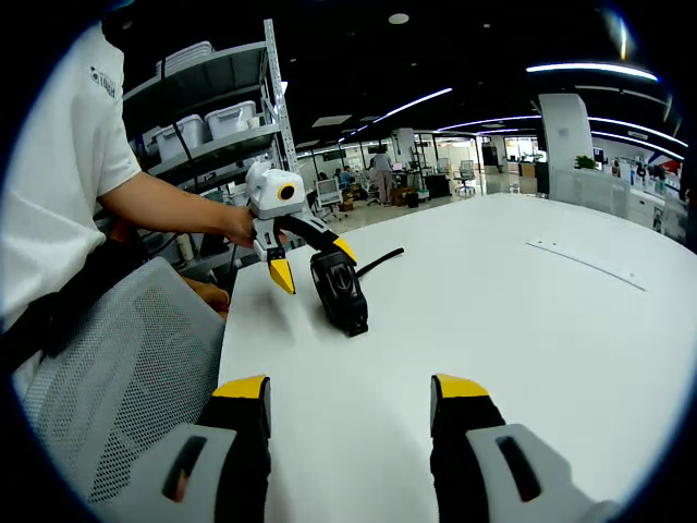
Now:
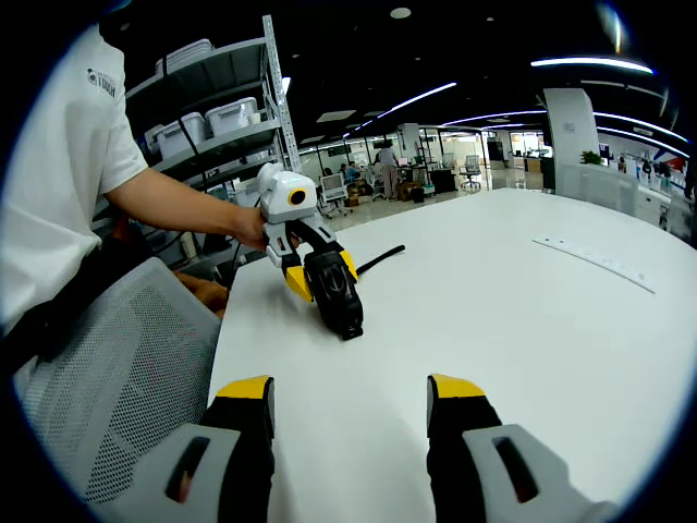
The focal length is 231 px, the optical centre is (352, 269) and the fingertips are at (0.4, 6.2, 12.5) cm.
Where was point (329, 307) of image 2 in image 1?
[335, 305]
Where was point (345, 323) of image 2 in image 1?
[352, 319]
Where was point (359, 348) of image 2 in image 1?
[362, 347]
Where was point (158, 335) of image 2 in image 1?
[162, 335]
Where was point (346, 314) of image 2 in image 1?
[352, 311]
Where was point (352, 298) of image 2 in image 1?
[357, 295]
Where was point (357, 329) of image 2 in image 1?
[363, 325]
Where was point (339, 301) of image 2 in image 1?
[345, 299]
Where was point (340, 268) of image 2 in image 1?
[346, 268]
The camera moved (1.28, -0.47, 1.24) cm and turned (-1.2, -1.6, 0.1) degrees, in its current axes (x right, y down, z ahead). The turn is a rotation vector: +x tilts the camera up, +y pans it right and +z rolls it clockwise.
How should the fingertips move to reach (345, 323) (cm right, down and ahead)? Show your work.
Same point in image 1: (352, 319)
Lens distortion: too large to triangulate
Estimated depth ≈ 24.6 cm
Right of the camera ≈ -0.7 cm
Down from the camera ≈ 5.9 cm
Offset = (right, down, depth) - fingertips = (-0.7, 5.9, 24.6) - (0.4, 6.2, 12.5) = (-1.1, -0.3, 12.1) cm
Would closing now pinch that exact spot? no
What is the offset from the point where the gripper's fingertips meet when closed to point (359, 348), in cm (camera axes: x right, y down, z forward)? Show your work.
Same point in image 1: (362, 347)
Lens distortion: too large to triangulate
Estimated depth ≈ 23.0 cm
Right of the camera ≈ 0.8 cm
Down from the camera ≈ 8.2 cm
Offset = (right, down, depth) - fingertips = (0.8, 8.2, 23.0) - (0.4, 6.2, 12.5) = (0.4, 2.0, 10.5) cm
Would closing now pinch that exact spot? no
